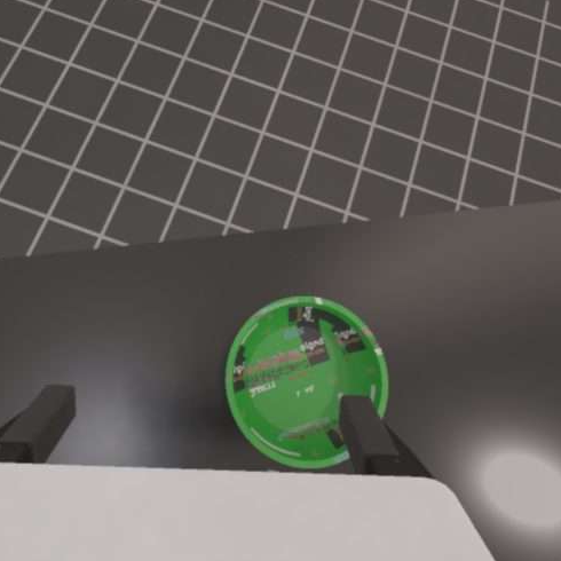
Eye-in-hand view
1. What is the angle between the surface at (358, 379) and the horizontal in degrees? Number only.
51
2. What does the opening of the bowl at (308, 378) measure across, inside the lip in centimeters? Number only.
8
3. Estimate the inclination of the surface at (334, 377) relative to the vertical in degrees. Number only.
90
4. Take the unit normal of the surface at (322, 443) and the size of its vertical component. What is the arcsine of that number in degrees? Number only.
33
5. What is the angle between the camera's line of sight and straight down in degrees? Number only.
15
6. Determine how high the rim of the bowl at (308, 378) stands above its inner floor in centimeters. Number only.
2
